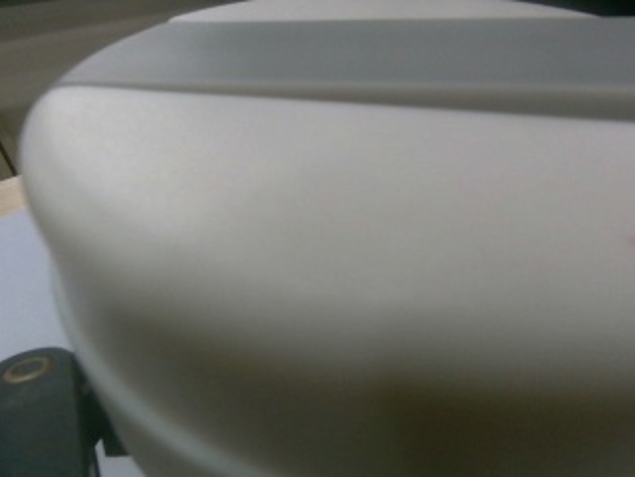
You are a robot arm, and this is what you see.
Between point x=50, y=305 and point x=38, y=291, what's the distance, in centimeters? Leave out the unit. 1.3
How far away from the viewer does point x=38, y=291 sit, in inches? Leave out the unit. 7.6
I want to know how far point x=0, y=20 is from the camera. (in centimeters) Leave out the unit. 106.1
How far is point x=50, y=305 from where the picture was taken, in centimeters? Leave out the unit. 18.6
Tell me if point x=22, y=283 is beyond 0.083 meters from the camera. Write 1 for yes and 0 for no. 1
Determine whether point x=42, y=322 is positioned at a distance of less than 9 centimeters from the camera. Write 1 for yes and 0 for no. 0
